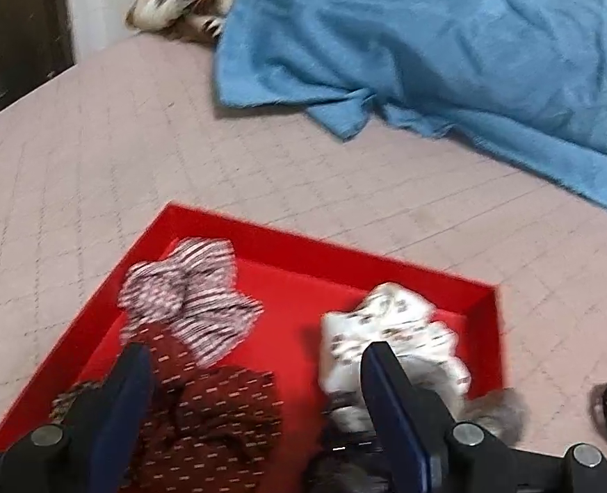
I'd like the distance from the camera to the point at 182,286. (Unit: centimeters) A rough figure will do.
The camera is 24 centimeters from the point at 182,286.
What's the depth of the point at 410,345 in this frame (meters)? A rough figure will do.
That's 0.23 meters.
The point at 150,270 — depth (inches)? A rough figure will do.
The point at 150,270 sits about 10 inches away.
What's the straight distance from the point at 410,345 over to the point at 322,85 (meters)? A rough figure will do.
roughly 0.38 meters
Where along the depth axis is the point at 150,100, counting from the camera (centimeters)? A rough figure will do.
49 centimeters, roughly.
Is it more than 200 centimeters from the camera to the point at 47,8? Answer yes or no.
no
